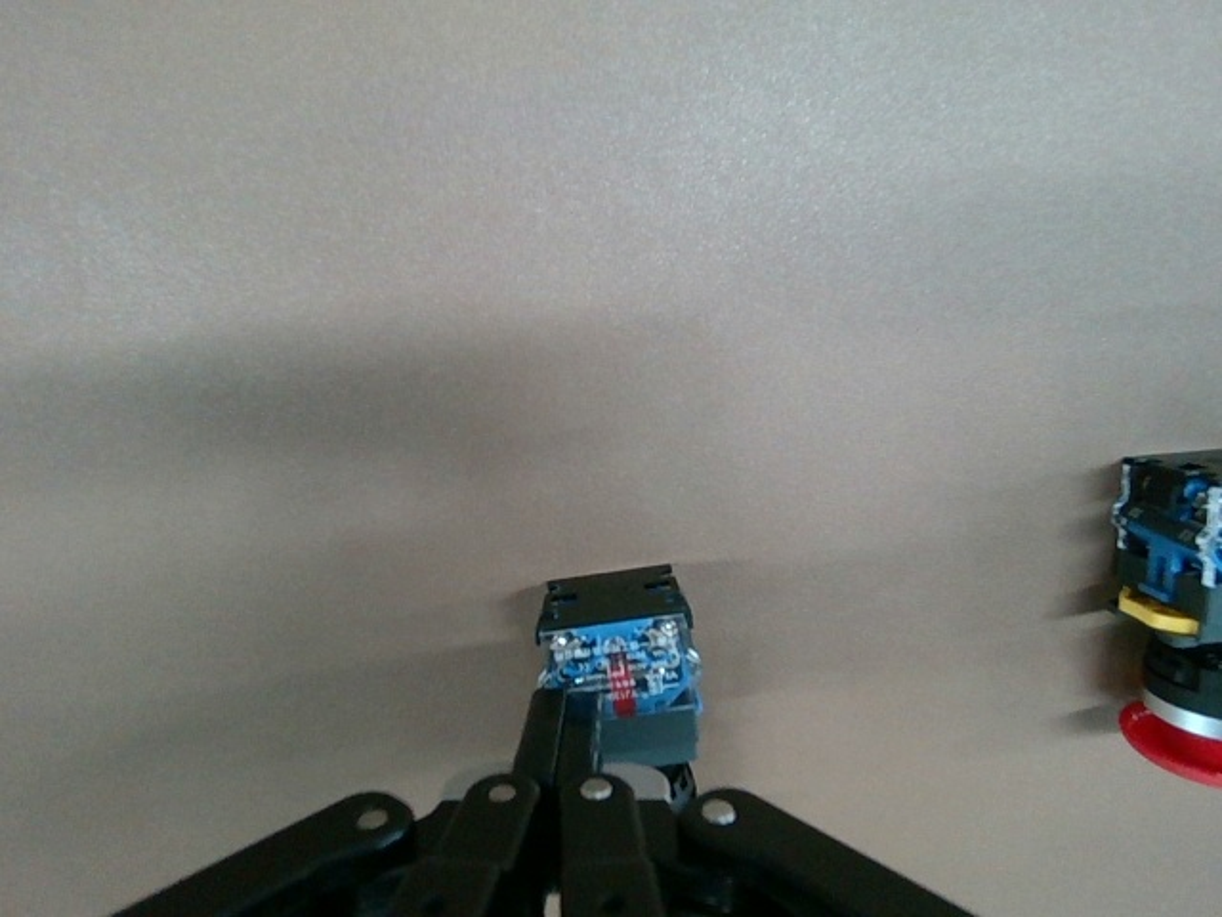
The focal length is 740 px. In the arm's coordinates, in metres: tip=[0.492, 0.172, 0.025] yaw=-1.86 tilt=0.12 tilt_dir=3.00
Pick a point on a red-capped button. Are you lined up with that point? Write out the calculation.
Red-capped button: at (1175, 652)
Where the gripper would land: (570, 663)
Offset right in the picture ≈ 0.147 m
Offset up in the picture ≈ 0.008 m
Picture right, in the arm's axes = (cos(yaw), sin(yaw)) = (cos(-1.86), sin(-1.86)) = (-0.285, -0.958)
Picture up, in the arm's axes = (-sin(yaw), cos(yaw)) = (0.958, -0.285)
Move = offset right × picture right + offset up × picture up = 0.147 × (-0.285, -0.958) + 0.008 × (0.958, -0.285) = (-0.034, -0.143) m
New position = tip + move = (0.492, 0.172) + (-0.034, -0.143) = (0.458, 0.029) m
Length of the move = √((-0.034)² + (-0.143)²) = 0.147 m
Lined up (within 0.02 m)? 0.147 ≥ 0.02, so no
